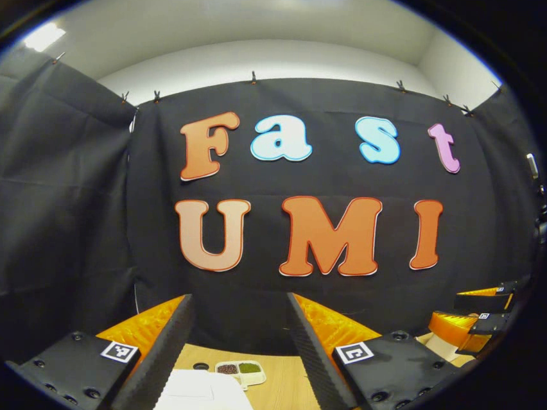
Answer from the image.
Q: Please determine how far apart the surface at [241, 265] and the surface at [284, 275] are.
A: 16.1 cm
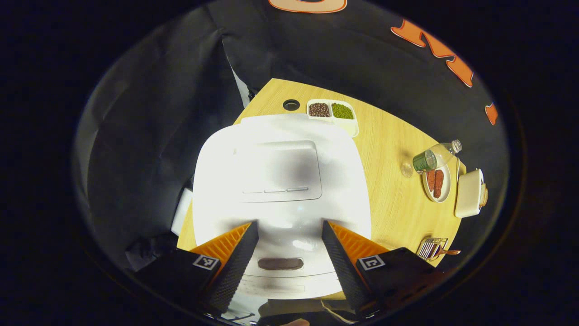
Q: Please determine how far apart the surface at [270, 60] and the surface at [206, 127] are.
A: 58.6 cm
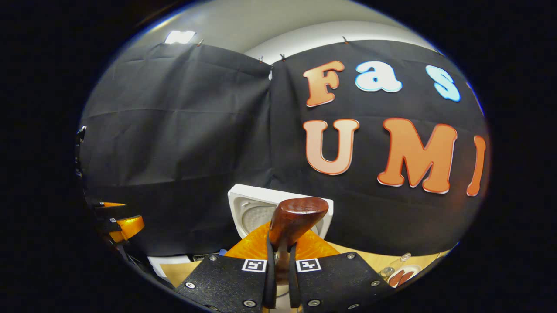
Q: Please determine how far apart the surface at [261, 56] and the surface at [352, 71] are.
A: 89.2 cm
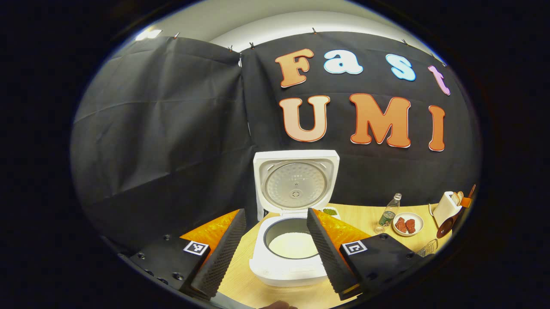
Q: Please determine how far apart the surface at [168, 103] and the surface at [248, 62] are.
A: 82.6 cm
